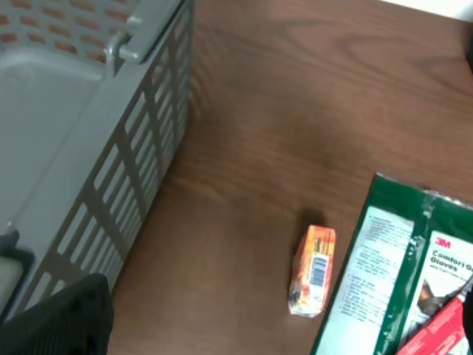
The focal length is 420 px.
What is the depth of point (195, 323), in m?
0.390
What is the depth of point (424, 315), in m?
0.397
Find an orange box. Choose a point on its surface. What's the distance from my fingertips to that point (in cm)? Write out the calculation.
Where the fingertips would meet: pixel (280, 298), depth: about 9.5 cm
Orange box: pixel (315, 252), depth: about 38.2 cm
Ahead = object depth - fingertip depth = 38.2 - 9.5 = 28.7 cm
Right of the fingertips: about 2.9 cm
Down from the fingertips: about 6.0 cm
Distance = sqrt(ahead^2 + right^2 + down^2) = sqrt(28.7^2 + 2.9^2 + 6.0^2) = 29.5 cm
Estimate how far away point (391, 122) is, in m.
0.520
